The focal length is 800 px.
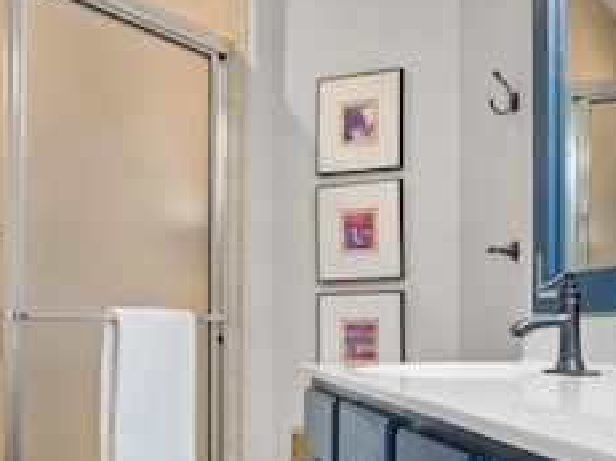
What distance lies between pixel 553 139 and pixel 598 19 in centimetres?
28

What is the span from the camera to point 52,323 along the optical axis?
2335 millimetres

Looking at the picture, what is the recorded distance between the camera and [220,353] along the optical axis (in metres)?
2.77

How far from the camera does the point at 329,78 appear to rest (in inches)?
111

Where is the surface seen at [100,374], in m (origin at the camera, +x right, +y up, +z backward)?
(-0.57, -0.42, -2.44)

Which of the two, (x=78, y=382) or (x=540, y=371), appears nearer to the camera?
(x=540, y=371)

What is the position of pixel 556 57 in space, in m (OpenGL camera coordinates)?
(0.56, 0.39, -1.80)

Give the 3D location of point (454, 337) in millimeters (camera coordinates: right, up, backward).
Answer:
(451, -326, -2419)

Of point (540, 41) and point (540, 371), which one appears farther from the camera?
point (540, 41)

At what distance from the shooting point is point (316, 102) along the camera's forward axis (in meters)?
2.85

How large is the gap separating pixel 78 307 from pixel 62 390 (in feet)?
0.75

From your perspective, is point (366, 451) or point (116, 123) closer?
point (366, 451)

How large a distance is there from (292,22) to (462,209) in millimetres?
950

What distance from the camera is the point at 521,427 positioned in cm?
60

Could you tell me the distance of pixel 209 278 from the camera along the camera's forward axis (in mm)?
2786

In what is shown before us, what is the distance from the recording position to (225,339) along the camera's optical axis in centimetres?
278

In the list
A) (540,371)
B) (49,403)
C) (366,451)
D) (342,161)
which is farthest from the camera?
(342,161)

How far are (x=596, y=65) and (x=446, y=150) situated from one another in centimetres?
95

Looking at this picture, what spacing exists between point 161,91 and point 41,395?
97cm

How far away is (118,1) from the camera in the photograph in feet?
8.42

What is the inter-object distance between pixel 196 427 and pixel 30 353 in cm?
57

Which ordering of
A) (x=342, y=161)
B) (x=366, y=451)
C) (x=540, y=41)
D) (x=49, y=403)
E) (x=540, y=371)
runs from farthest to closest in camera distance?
(x=342, y=161) → (x=49, y=403) → (x=540, y=41) → (x=540, y=371) → (x=366, y=451)

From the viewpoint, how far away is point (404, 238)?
2.57 meters
